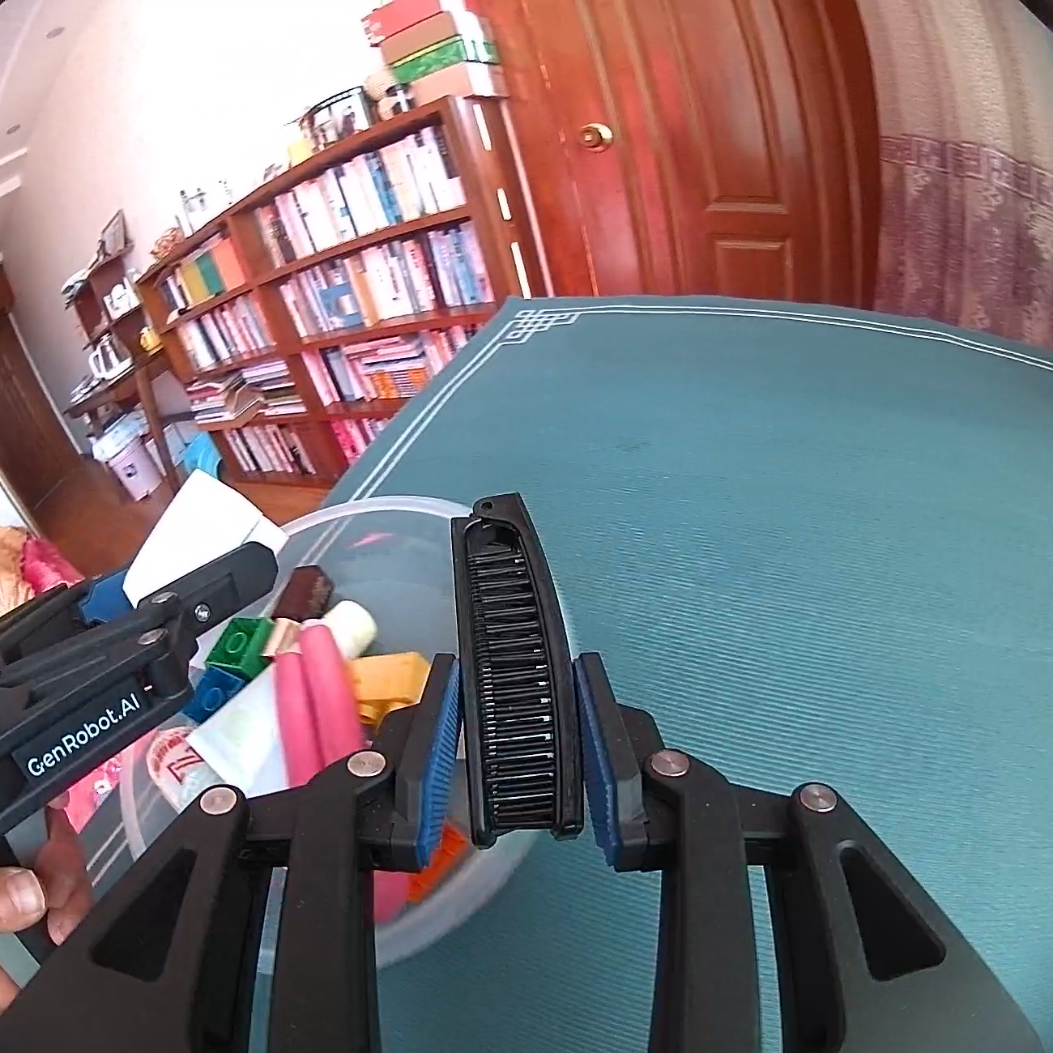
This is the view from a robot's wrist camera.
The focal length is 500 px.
**Question:** Tell me if the black comb near (517, 678) would slide into a 0.059 m opening without touching the sides.
a: No b: Yes
**Answer:** b: Yes

**Question:** What distance separates the black comb near (517, 678) from the camera?
a: 0.11 m b: 0.21 m
**Answer:** a: 0.11 m

